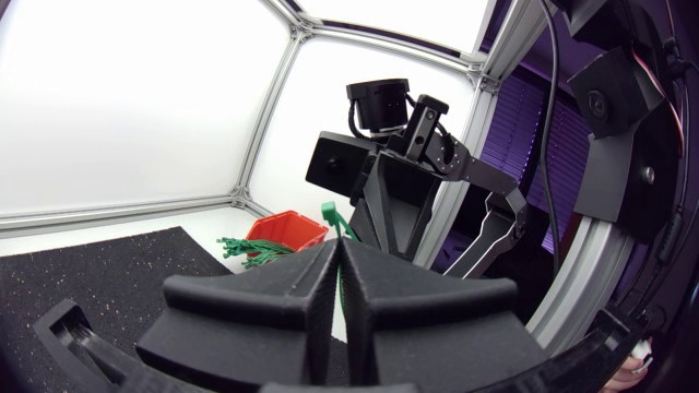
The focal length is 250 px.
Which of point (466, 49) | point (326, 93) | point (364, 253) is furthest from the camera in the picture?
point (326, 93)

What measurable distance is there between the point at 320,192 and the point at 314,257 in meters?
0.80

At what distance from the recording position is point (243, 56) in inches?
28.15

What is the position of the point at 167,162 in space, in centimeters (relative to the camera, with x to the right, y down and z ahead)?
(-51.7, -4.8, 61.7)

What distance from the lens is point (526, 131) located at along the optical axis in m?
2.05

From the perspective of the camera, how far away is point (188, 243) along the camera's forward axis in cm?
53.9

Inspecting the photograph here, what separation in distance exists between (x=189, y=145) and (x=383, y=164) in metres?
0.72

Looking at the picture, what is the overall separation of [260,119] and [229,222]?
16.06 inches

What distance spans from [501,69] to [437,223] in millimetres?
503

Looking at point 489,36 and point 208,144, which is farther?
point 489,36

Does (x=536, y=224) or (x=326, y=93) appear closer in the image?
(x=326, y=93)

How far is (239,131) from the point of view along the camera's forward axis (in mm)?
867

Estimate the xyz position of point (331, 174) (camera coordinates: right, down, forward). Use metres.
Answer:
(-0.007, -0.003, 0.209)

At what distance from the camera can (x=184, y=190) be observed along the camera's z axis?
71.5cm

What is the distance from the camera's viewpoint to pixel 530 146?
80.30 inches

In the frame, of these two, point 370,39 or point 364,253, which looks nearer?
point 364,253

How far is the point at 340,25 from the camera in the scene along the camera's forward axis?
2.859 feet

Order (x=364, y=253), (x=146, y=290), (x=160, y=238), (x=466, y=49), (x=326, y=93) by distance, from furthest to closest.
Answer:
(x=326, y=93) > (x=466, y=49) > (x=160, y=238) > (x=146, y=290) > (x=364, y=253)

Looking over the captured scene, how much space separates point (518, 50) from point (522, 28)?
0.10 metres

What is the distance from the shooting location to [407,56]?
29.84 inches

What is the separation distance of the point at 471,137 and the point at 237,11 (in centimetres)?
82.3

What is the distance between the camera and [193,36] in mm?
512

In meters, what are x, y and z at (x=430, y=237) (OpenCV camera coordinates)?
(0.283, 0.183, 0.715)
